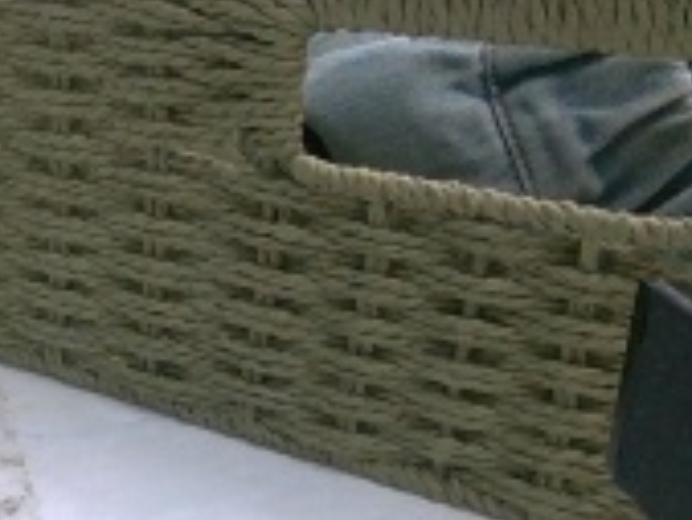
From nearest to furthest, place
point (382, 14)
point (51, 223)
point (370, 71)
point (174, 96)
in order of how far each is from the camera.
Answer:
point (382, 14)
point (174, 96)
point (51, 223)
point (370, 71)

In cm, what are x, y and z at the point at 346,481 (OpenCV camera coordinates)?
(0.0, 5.2, 21.0)

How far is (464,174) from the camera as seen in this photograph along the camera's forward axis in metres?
0.24

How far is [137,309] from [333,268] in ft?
0.18

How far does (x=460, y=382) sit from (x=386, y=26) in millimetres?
75

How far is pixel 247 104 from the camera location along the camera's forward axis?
0.19 metres

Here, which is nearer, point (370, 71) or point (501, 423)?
point (501, 423)

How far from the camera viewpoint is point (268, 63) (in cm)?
18.8

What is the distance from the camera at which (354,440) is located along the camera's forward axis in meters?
0.21

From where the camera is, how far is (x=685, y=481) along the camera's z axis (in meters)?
0.10

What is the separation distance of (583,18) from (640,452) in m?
0.08

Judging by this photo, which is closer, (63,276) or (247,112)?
(247,112)

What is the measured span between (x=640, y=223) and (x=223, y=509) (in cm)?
10.4

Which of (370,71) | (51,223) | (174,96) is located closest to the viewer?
(174,96)

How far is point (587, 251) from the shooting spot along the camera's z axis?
0.591ft

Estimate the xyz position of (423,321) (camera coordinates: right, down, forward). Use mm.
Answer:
(16, 13, 195)

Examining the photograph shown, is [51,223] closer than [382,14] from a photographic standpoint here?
No

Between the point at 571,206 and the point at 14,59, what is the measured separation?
130mm

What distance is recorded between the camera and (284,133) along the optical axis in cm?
19.2

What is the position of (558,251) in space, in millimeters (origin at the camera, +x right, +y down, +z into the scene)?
(40, -1, 182)

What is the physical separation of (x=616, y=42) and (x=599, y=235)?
0.04 metres

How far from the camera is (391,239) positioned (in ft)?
0.63

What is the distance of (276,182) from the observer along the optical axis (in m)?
0.20
